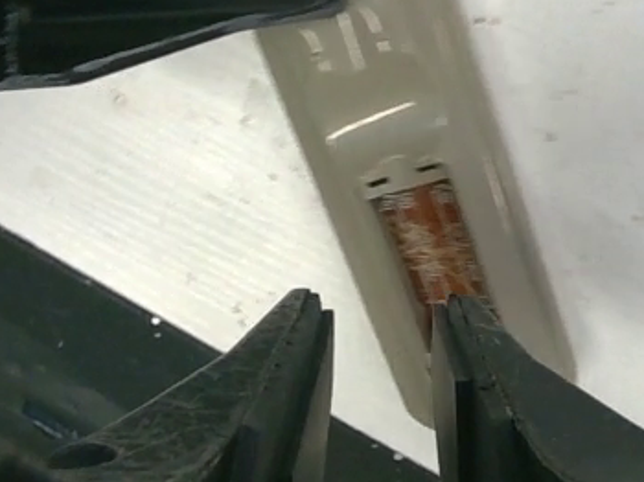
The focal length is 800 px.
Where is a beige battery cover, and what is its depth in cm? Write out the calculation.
Position in the image: (376, 78)
Edge pixels: (326, 204), (501, 143)
Apparent span = √((501 - 326)² + (204 - 143)²) = 185 px
Actual span ≈ 4.7 cm
Distance from the camera = focal length × actual span / apparent span = 800 × 4.7 / 185 = 20.3 cm
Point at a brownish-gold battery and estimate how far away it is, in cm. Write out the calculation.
Position in the image: (420, 210)
Edge pixels: (403, 267), (472, 241)
Apparent span = √((472 - 403)² + (267 - 241)²) = 74 px
Actual span ≈ 1.9 cm
Distance from the camera = focal length × actual span / apparent span = 800 × 1.9 / 74 = 20.5 cm
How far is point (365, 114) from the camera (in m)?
0.19
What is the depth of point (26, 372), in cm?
26.4
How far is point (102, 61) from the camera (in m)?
0.14
